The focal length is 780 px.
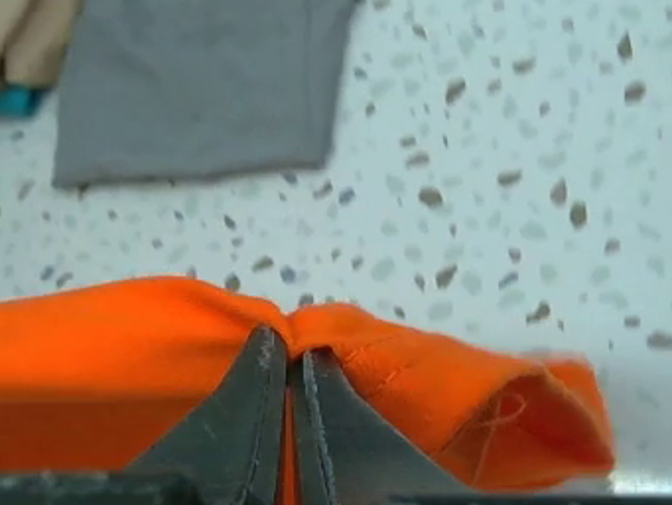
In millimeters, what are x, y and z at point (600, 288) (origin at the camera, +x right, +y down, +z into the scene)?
(182, 25, 546)

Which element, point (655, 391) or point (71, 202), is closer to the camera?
point (655, 391)

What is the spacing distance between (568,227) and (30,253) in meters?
0.490

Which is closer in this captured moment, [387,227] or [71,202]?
[387,227]

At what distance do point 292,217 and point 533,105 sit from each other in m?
0.215

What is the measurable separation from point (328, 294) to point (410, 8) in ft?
0.942

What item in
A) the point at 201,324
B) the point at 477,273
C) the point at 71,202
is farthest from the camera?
the point at 71,202

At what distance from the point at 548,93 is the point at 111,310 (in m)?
0.531

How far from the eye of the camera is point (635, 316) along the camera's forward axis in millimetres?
530

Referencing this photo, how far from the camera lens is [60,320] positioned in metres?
0.165

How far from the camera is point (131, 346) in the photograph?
159mm

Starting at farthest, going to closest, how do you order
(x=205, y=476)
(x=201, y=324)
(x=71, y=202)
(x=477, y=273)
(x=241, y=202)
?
1. (x=71, y=202)
2. (x=241, y=202)
3. (x=477, y=273)
4. (x=201, y=324)
5. (x=205, y=476)

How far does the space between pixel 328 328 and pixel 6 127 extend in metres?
0.789

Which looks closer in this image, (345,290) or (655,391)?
(655,391)

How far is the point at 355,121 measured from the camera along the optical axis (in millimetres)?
676

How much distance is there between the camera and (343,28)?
2.351 ft

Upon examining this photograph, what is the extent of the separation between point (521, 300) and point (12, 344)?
443mm

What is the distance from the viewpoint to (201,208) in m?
0.689

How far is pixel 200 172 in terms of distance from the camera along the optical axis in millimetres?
687

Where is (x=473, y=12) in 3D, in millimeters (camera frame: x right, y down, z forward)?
(121, -211, 688)

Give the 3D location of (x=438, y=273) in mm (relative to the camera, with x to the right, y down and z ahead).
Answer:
(76, 15, 590)

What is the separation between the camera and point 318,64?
69.5 centimetres

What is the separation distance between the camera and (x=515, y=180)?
602 mm
